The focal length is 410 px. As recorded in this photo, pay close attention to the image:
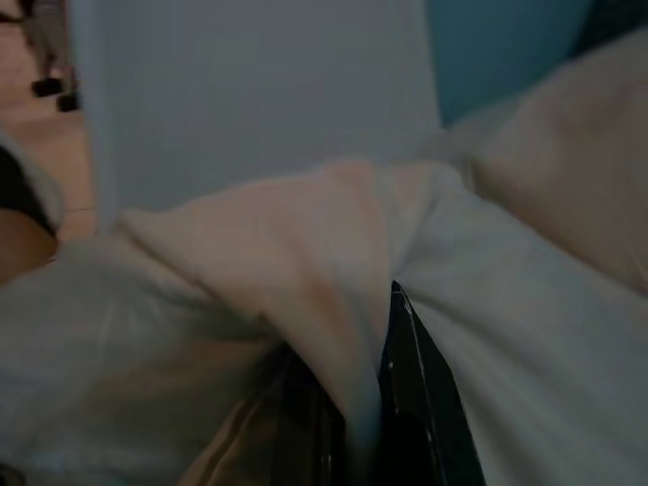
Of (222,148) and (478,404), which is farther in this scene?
(222,148)

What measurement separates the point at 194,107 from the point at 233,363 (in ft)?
0.929

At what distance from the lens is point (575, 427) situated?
0.290ft

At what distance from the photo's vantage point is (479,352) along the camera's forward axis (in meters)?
0.093

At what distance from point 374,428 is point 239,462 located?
0.030 m

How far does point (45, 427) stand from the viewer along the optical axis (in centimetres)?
10.6

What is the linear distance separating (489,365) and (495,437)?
0.015m

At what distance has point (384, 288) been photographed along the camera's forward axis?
0.078 metres

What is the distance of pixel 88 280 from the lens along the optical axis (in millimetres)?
106

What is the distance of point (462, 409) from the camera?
0.068 m

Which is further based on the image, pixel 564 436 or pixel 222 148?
pixel 222 148

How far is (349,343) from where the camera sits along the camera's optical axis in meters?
0.070

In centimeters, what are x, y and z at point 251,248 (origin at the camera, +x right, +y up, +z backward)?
(-1.6, -0.2, -8.6)

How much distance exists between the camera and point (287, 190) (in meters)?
0.097

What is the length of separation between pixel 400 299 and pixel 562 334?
5.4 cm

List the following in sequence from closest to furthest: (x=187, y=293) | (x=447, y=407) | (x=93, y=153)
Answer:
(x=447, y=407) < (x=187, y=293) < (x=93, y=153)

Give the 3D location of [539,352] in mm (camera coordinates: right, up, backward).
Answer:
(51, -27, -99)

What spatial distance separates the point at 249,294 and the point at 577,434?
76 mm

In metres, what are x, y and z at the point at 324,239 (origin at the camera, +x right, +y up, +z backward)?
(-0.001, 0.000, -0.083)

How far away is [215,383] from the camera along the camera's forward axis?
0.307 ft

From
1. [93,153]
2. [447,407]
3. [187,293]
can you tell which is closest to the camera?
[447,407]

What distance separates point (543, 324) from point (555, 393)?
20mm
